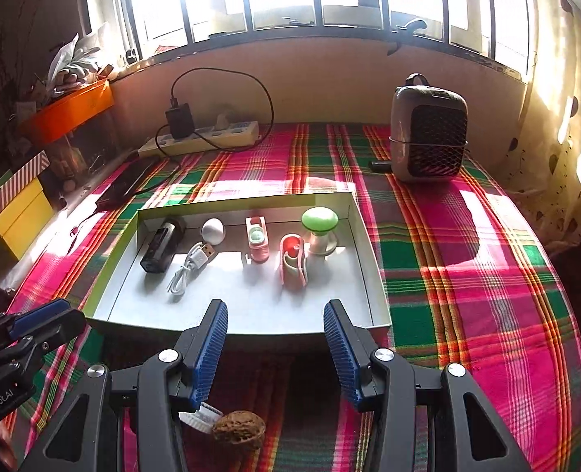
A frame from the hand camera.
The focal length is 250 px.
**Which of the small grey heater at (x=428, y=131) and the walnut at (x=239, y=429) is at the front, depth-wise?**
the walnut

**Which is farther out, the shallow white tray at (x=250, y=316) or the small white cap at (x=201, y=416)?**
Looks like the shallow white tray.

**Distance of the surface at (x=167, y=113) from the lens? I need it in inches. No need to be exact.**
Its depth is about 17 in.

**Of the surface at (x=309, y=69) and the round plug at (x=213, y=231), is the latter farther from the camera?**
No.

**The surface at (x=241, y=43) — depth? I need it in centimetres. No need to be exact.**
Approximately 41 cm.

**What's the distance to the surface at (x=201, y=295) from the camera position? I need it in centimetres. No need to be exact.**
Estimated at 21 cm.

